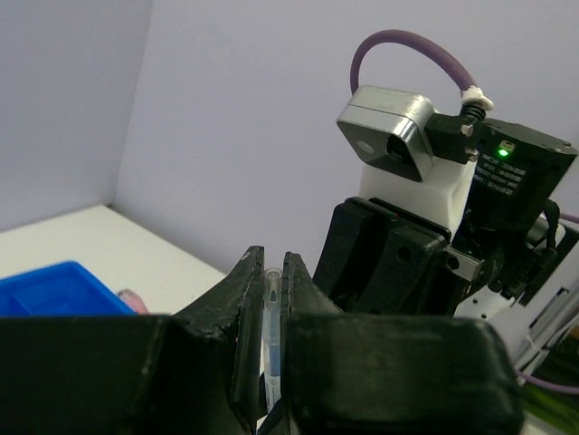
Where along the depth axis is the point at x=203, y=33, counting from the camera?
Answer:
0.73 metres
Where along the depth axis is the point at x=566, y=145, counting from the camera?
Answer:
0.19 metres
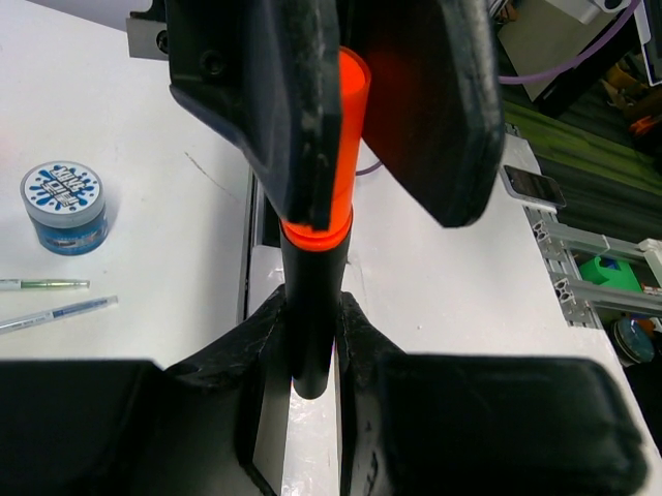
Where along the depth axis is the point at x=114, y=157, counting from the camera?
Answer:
0.48 metres
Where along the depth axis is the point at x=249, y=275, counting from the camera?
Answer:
0.47 metres
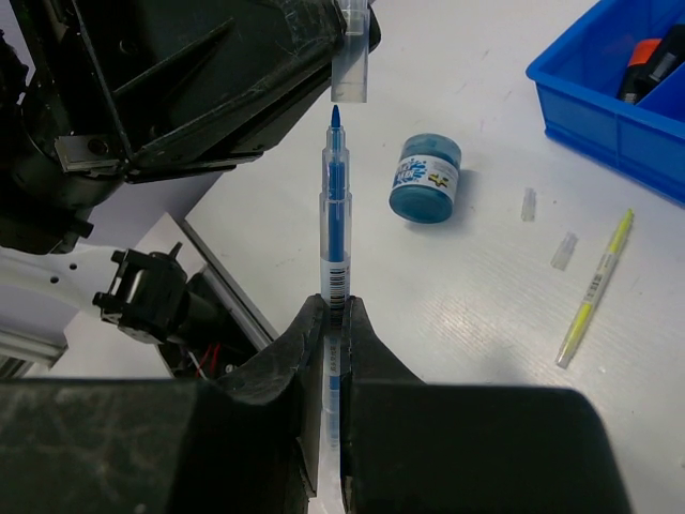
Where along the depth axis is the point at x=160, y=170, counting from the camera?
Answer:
0.15 metres
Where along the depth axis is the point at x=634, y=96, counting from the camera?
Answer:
0.38 metres
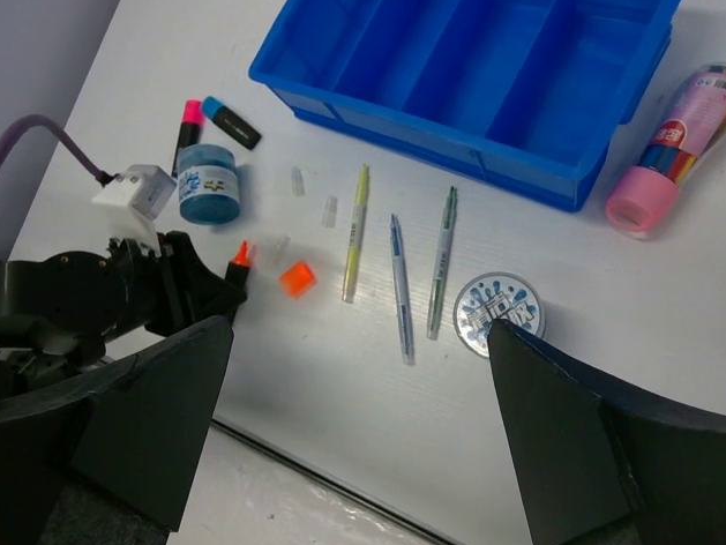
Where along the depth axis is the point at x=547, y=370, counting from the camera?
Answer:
0.10 metres
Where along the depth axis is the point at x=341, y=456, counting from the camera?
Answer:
0.42 metres
